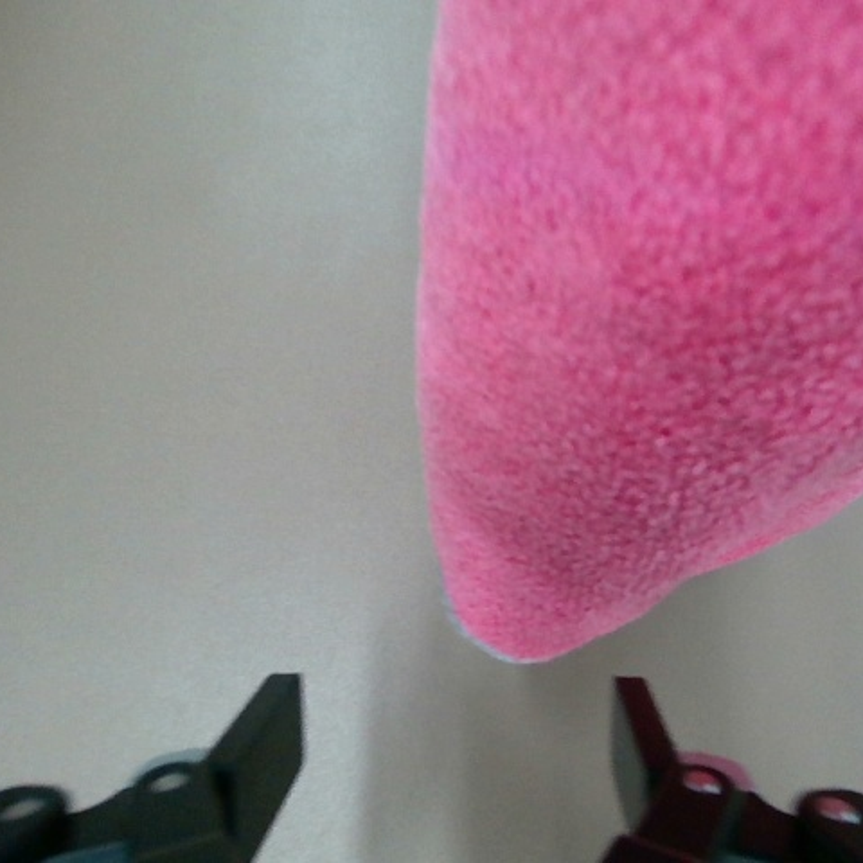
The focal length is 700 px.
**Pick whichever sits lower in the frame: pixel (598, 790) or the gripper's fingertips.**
pixel (598, 790)

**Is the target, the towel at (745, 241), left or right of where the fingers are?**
right

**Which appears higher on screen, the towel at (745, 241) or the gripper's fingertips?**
the towel at (745, 241)

